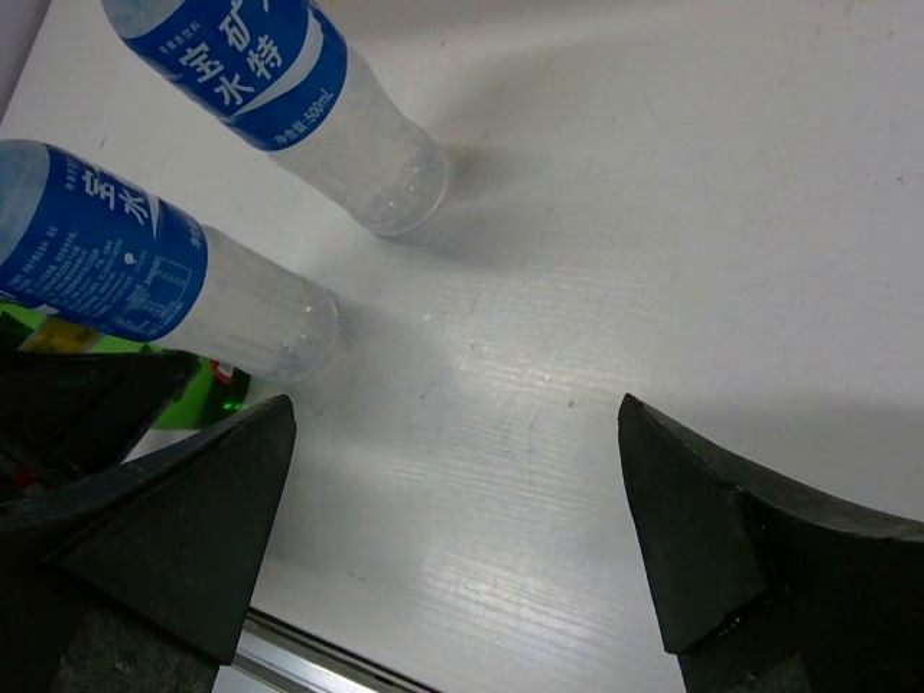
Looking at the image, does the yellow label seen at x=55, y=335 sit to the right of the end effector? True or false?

False.

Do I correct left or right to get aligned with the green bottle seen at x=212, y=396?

Left.

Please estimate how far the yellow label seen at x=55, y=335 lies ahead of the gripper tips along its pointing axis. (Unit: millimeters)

84 millimeters.

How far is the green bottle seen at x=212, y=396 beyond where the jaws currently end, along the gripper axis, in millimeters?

112 millimeters.

